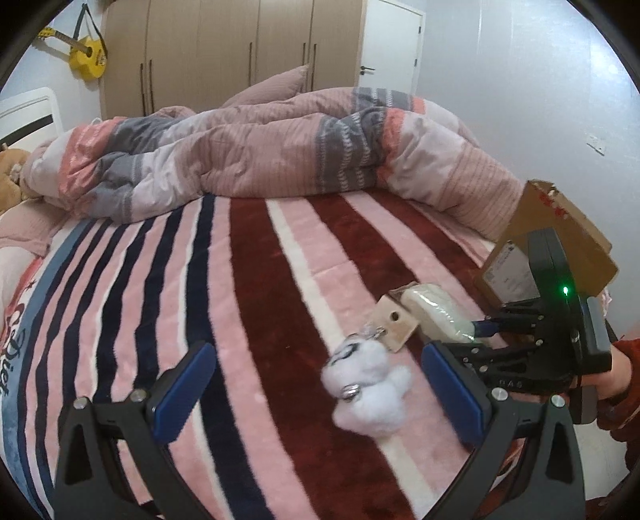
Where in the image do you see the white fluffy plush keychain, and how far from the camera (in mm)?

(x=366, y=388), 169 millimetres

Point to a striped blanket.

(x=248, y=304)

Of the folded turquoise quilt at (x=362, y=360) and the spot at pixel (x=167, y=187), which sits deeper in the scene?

I don't see the folded turquoise quilt anywhere in the frame.

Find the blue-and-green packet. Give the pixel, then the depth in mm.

I can't see the blue-and-green packet here.

